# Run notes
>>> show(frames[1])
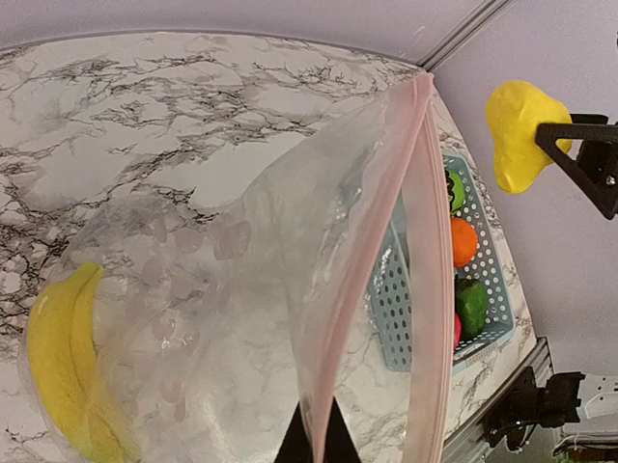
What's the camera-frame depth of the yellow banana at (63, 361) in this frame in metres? ~0.217 metres
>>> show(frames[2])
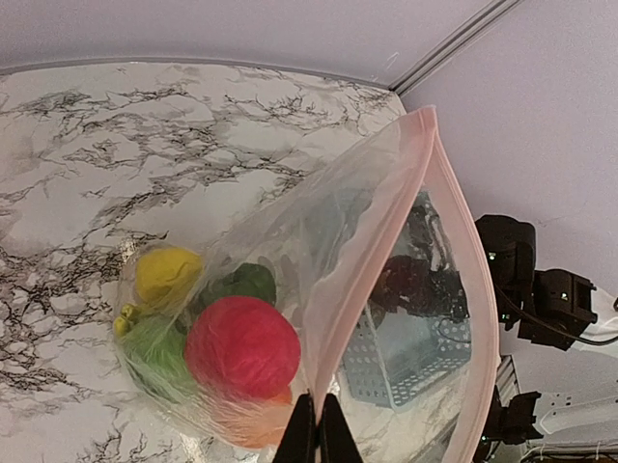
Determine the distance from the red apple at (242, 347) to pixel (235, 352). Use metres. ~0.005 metres
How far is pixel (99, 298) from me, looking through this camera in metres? ~0.283 metres
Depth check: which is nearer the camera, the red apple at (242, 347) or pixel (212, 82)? the red apple at (242, 347)
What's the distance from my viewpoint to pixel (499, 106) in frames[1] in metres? ~0.191 metres
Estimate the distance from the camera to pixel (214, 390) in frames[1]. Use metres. ~0.288 metres
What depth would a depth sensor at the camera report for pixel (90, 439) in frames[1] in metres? ~0.210 metres
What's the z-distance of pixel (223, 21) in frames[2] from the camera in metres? ~0.415 metres
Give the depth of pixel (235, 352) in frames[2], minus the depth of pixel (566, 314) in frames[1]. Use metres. -0.358 metres
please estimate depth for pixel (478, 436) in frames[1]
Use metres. ~0.422 metres
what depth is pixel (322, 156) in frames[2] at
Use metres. ~0.521 metres
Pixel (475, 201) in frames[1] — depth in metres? ~0.465 metres
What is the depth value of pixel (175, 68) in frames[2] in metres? ~0.421 metres
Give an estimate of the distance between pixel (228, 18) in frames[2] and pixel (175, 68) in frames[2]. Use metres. ~0.112 metres
